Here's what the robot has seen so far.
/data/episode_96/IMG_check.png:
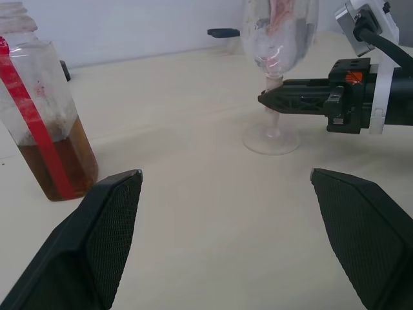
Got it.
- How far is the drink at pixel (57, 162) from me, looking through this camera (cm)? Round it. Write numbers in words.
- Twenty-two centimetres.
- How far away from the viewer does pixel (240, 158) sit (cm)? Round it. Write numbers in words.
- Twenty-eight centimetres.
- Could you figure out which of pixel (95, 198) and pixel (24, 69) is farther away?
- Pixel (24, 69).
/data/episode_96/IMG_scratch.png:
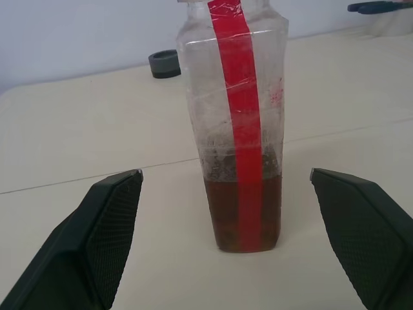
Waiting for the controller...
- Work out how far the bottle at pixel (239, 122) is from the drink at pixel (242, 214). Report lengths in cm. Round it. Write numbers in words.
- Six centimetres.
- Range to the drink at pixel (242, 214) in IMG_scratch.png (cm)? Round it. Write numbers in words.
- Fourteen centimetres.
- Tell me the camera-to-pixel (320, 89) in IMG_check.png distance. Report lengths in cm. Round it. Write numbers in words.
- Twenty-three centimetres.
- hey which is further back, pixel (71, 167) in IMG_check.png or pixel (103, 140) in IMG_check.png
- Pixel (103, 140) in IMG_check.png.
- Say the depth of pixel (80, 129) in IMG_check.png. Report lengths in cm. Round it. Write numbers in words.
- Twenty-four centimetres.
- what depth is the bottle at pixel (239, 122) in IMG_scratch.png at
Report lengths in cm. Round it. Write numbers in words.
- Eleven centimetres.
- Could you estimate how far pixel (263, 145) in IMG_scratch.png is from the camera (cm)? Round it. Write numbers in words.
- Twelve centimetres.
